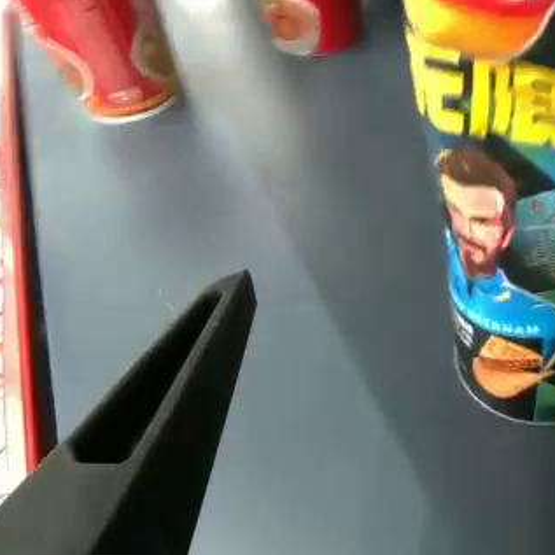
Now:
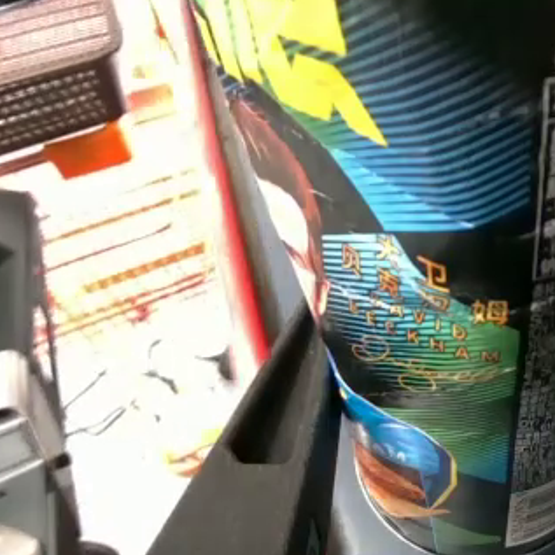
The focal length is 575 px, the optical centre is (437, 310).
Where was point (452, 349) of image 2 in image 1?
moved
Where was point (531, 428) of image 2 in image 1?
on the gripper
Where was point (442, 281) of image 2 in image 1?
moved
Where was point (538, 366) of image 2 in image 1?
on the gripper
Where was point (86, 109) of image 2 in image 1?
out of view
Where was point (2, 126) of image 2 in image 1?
out of view
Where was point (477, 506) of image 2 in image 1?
on the gripper
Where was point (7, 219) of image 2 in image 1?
out of view
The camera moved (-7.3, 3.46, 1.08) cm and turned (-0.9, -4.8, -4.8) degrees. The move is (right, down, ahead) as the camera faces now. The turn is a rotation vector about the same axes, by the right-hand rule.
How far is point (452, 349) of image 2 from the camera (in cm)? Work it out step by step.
Same point in image 1: it moved, so can't triangulate
Depth ≈ 7.9 cm
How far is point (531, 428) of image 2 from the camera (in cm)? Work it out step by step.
Same point in image 1: it moves with the camera, so can't triangulate
Depth ≈ 9.3 cm
